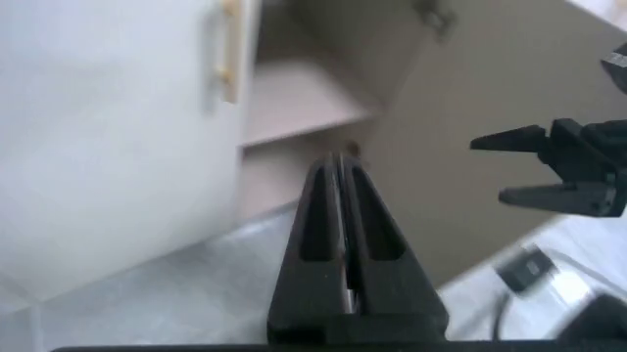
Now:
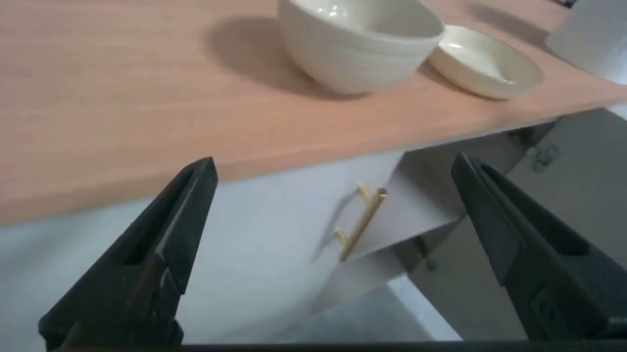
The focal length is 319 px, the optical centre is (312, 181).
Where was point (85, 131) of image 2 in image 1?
out of view
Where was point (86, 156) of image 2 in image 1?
out of view
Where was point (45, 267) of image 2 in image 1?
out of view
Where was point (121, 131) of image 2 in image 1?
out of view
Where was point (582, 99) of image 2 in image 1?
out of view
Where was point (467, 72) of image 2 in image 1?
out of view
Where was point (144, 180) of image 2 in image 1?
out of view
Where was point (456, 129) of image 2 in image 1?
out of view
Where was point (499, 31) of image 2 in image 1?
out of view
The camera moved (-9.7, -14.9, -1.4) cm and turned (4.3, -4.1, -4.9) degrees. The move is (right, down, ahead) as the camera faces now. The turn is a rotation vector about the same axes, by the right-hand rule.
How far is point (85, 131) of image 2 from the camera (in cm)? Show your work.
Same point in image 1: out of view, so can't triangulate
Depth by eye ≈ 16.7 cm
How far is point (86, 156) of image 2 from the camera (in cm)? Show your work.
Same point in image 1: out of view, so can't triangulate
Depth by eye ≈ 15.6 cm
